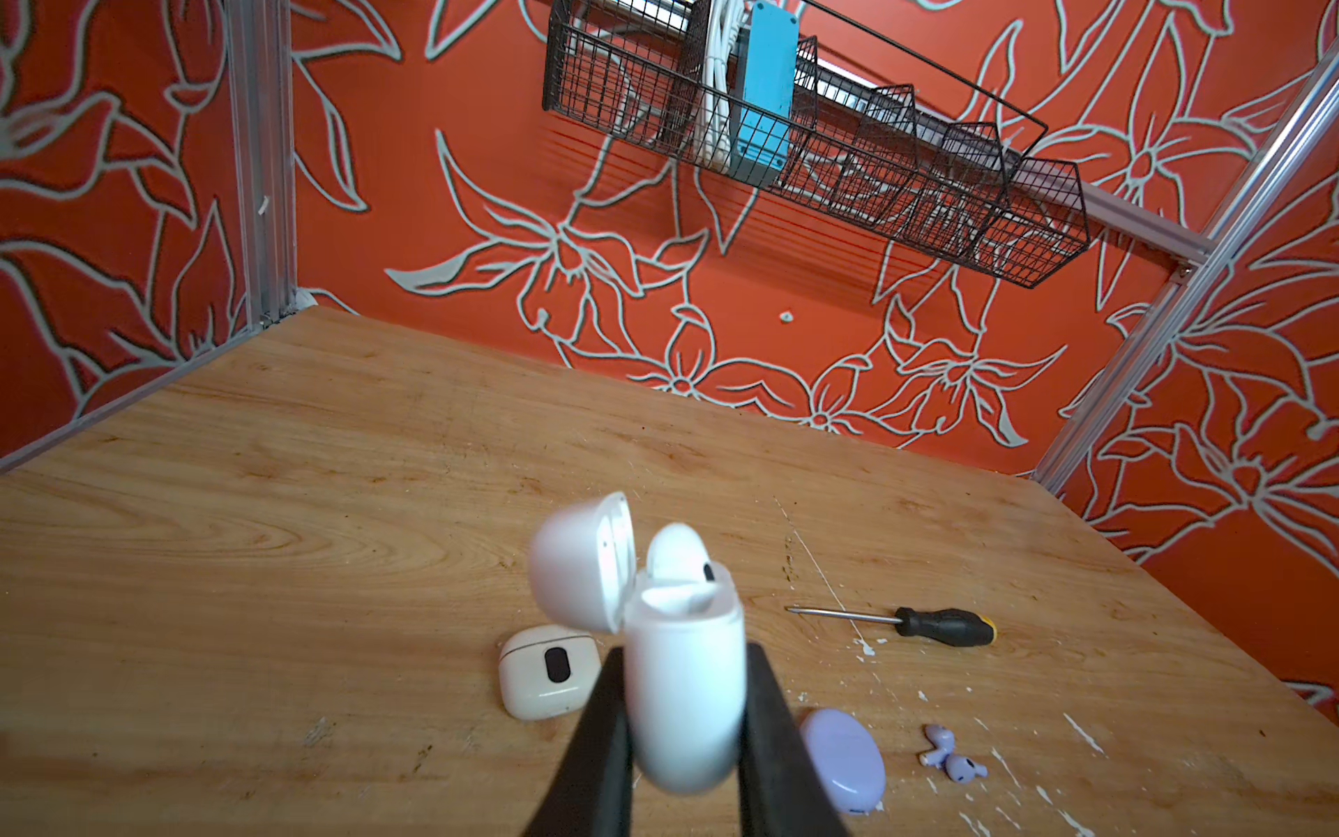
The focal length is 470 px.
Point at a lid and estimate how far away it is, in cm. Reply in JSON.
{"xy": [583, 550], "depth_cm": 8.3}
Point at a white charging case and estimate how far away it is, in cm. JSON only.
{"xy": [671, 605], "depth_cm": 8.3}
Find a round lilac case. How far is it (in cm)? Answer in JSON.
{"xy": [844, 751], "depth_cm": 26.7}
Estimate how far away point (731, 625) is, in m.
0.075
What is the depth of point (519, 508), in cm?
37.8
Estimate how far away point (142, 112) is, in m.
0.374
